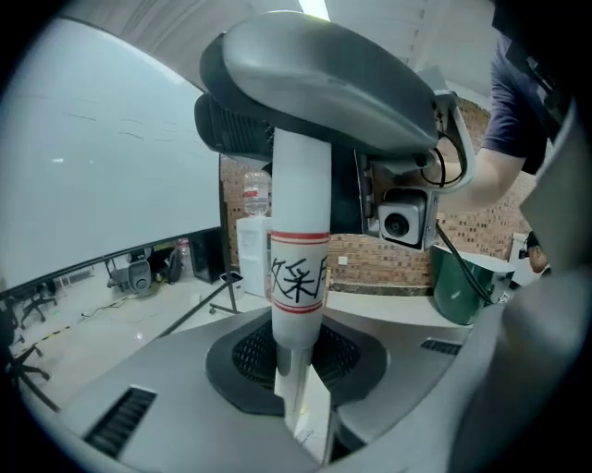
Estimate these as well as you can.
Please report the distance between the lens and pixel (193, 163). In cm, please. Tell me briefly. Around 61.4 cm.
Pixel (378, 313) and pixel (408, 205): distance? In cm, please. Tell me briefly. 147.1 cm or so.
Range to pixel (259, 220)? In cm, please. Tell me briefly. Estimated at 125.3 cm.
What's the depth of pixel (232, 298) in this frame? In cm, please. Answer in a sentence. That's 101.1 cm.
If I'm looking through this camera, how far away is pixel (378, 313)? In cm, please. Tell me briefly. About 107.5 cm from the camera.
